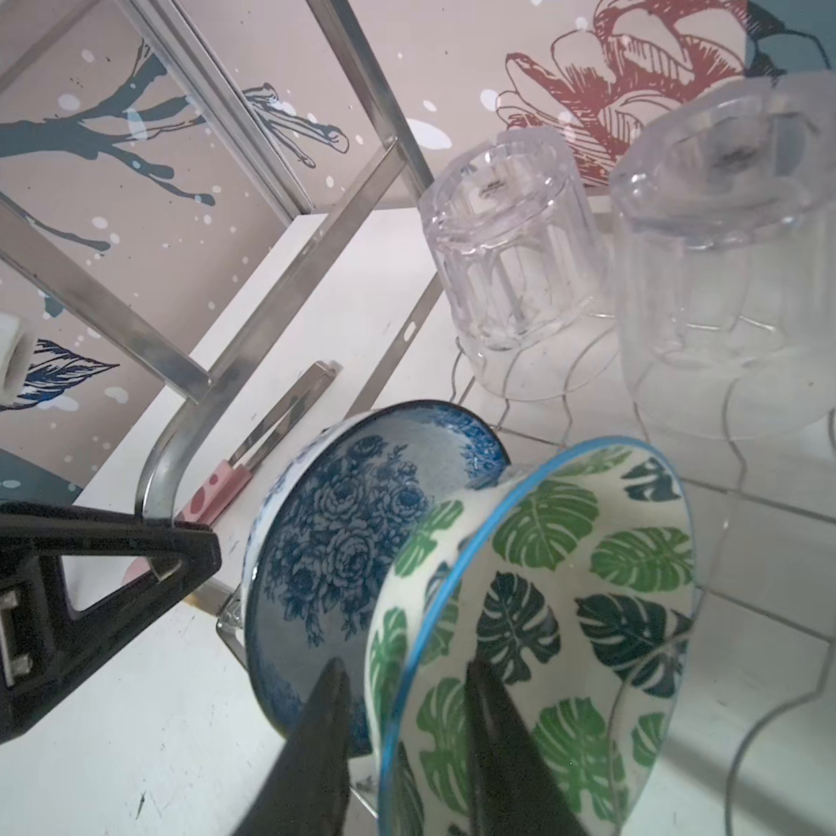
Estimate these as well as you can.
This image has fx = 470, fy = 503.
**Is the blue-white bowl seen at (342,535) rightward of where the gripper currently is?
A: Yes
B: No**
B

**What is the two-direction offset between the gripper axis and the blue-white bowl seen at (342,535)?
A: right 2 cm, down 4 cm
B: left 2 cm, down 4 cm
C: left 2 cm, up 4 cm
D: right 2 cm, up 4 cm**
B

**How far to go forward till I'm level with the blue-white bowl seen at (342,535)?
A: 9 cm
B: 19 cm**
A

